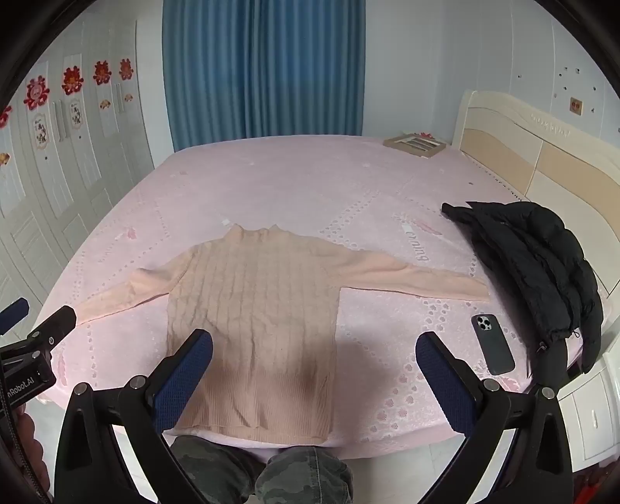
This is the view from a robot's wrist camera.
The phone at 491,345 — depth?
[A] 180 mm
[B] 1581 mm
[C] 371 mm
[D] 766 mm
C

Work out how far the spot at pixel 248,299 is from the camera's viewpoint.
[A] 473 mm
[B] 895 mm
A

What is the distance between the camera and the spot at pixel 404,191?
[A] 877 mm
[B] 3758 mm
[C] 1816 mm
A

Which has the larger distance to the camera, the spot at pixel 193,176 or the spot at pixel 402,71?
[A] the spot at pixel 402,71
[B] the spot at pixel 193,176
A

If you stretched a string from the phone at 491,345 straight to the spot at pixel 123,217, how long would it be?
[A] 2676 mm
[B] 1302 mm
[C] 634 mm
B

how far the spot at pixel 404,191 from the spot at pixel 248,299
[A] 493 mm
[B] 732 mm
B

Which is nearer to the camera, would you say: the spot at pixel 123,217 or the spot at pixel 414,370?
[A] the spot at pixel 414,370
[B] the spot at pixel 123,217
A

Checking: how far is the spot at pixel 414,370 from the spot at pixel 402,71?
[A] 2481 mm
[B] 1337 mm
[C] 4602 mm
A

